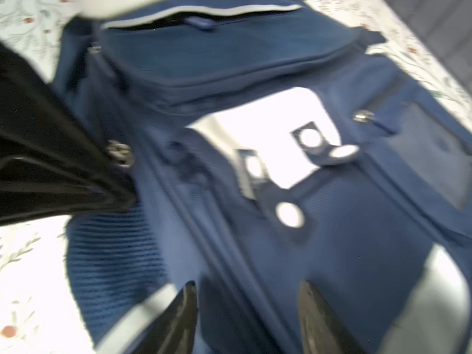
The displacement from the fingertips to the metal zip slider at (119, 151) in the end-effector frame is 75 mm left, 45 mm up and 52 mm forward.
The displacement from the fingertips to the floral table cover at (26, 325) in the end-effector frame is 168 mm left, 78 mm down and 30 mm forward.
